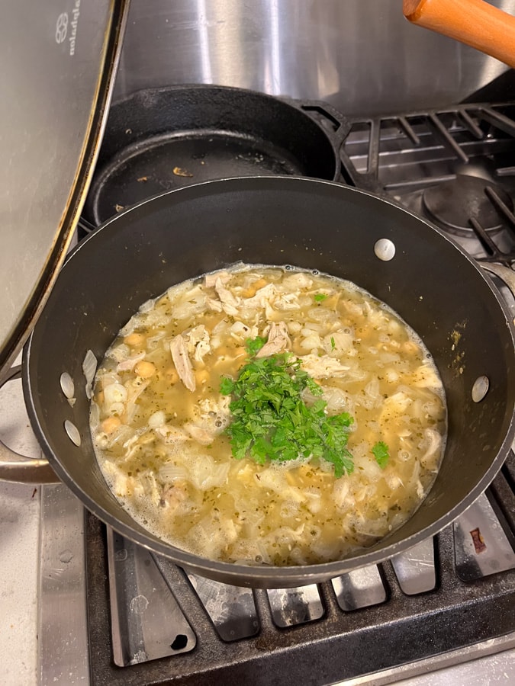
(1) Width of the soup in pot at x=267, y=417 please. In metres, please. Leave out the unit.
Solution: 0.236
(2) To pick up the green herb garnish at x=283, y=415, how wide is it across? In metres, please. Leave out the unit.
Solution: 0.069
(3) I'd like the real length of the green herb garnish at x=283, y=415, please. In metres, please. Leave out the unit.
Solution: 0.101
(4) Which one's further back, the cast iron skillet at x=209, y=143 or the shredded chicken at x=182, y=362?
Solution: cast iron skillet
